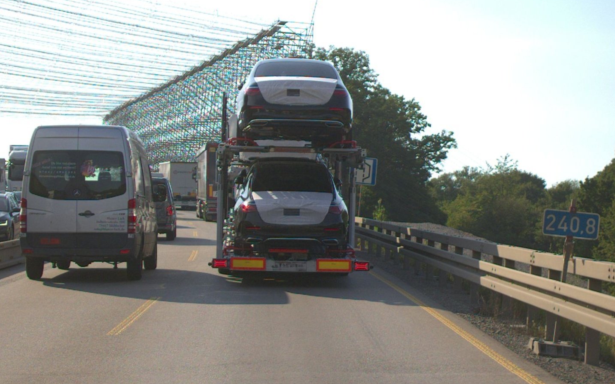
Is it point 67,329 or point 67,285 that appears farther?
point 67,285

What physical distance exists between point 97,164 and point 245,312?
6.28m

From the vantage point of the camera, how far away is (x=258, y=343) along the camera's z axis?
14713mm

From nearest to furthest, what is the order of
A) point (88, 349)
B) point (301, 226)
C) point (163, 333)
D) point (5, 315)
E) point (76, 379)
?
point (76, 379)
point (88, 349)
point (163, 333)
point (5, 315)
point (301, 226)

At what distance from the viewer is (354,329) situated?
647 inches

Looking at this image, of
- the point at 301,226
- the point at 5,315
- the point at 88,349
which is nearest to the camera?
the point at 88,349

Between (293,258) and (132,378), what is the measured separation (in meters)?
13.3

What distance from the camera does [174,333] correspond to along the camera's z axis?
51.3 feet

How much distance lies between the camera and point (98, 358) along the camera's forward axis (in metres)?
13.3

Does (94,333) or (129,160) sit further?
(129,160)

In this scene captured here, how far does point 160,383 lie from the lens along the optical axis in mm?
11463

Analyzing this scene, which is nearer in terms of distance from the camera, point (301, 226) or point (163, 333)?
point (163, 333)

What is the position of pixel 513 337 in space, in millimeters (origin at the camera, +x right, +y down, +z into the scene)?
(2235, 1566, 15915)

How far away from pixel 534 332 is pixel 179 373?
5463mm

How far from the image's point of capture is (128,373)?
12150mm

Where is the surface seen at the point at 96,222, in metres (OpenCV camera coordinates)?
(-3.43, 0.50, 23.90)

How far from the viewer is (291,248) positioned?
81.6 ft

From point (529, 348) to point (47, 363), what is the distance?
16.2ft

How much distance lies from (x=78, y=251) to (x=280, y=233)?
11.1 feet

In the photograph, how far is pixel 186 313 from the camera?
1831 cm

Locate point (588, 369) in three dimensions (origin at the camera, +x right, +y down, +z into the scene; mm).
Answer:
(2542, 1595, 13268)

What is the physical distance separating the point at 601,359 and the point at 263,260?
33.7 ft

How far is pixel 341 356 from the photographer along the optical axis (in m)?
13.6
